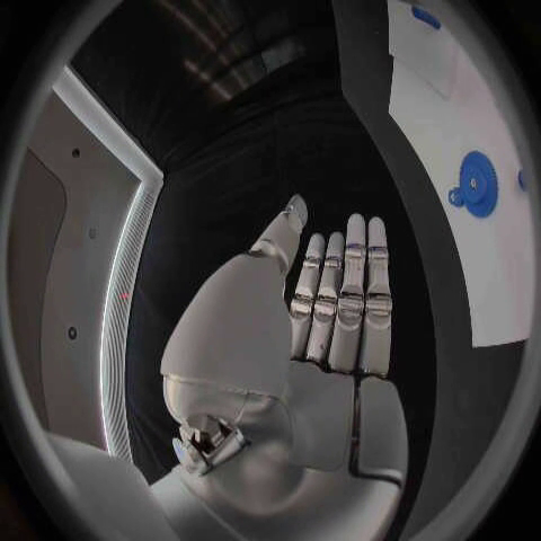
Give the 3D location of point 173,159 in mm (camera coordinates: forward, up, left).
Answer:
(1260, 945, 1049)

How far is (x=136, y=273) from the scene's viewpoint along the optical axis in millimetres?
1201

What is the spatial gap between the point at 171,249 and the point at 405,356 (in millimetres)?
1426

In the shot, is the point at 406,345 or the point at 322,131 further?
the point at 322,131

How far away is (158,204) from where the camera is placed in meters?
1.307

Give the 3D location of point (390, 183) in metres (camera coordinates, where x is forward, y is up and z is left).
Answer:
(0.565, 0.339, -0.560)

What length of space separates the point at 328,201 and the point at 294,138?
458 mm

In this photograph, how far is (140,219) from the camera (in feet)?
3.969

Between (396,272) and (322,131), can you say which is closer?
(396,272)

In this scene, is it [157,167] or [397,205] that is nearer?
[397,205]

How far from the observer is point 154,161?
1218 millimetres

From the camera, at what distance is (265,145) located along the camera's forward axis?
89.8cm

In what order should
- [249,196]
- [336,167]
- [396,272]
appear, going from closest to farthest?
[396,272]
[336,167]
[249,196]

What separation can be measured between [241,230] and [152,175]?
1373 mm

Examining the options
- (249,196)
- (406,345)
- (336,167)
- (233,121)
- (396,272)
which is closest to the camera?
(406,345)

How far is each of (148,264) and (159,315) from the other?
48.0cm

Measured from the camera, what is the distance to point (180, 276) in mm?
908

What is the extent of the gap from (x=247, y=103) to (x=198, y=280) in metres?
1.122

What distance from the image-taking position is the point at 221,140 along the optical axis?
1113 millimetres

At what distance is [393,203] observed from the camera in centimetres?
54.3

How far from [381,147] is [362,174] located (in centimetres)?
38.0

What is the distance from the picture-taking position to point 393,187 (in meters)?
0.551

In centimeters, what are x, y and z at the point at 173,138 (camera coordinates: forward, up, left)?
(106.2, 100.5, 93.7)
